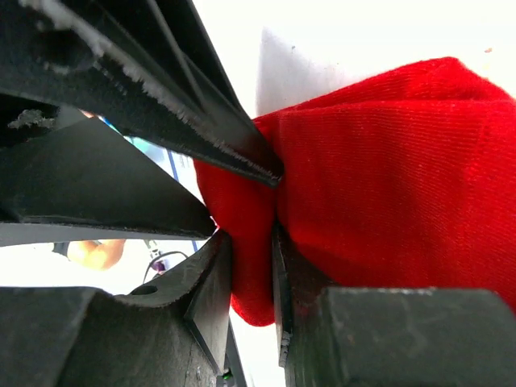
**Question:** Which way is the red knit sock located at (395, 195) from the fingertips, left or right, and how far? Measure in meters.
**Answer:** 0.038 meters to the right.

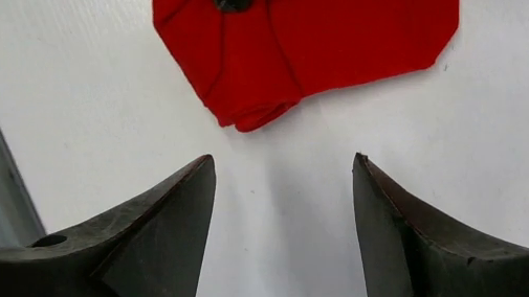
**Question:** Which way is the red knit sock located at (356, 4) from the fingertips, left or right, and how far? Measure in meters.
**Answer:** 0.031 meters to the right.

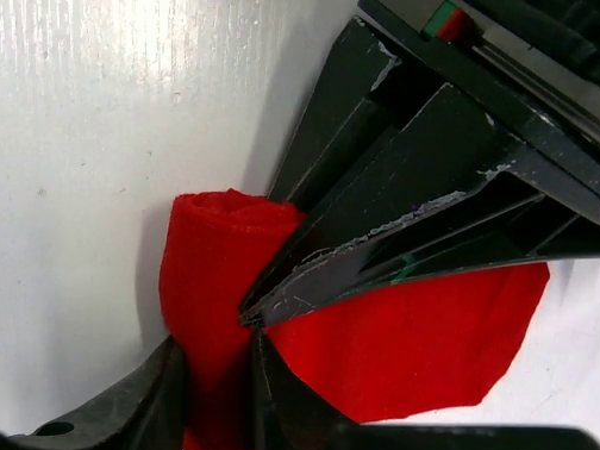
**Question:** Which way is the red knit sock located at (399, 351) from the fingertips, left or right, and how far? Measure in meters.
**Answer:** 0.069 meters to the right.

